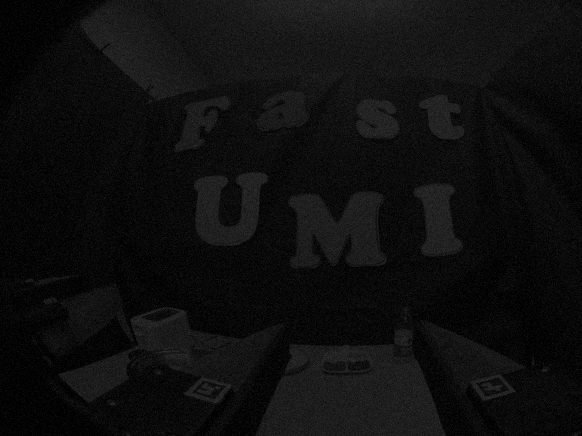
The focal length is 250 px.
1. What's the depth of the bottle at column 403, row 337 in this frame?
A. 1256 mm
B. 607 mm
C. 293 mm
B. 607 mm
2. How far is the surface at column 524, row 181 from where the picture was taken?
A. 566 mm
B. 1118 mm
A. 566 mm
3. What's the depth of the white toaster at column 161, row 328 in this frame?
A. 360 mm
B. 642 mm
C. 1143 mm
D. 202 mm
B. 642 mm
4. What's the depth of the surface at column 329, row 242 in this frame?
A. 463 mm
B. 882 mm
B. 882 mm
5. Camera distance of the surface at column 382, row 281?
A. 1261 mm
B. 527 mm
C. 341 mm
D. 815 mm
D. 815 mm
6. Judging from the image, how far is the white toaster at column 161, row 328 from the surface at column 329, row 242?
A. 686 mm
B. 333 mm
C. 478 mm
A. 686 mm
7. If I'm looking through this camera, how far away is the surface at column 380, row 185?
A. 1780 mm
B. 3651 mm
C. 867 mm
C. 867 mm
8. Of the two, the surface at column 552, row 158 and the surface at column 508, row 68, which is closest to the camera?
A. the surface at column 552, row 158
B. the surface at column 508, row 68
A. the surface at column 552, row 158
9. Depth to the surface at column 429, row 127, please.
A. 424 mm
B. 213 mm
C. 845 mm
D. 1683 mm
C. 845 mm
